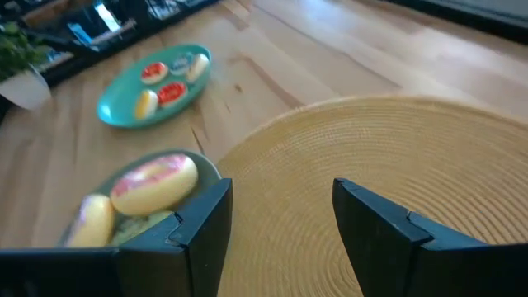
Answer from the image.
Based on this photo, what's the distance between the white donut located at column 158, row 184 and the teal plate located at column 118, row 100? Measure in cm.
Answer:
28.4 cm
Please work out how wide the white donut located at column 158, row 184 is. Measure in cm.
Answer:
7.8 cm
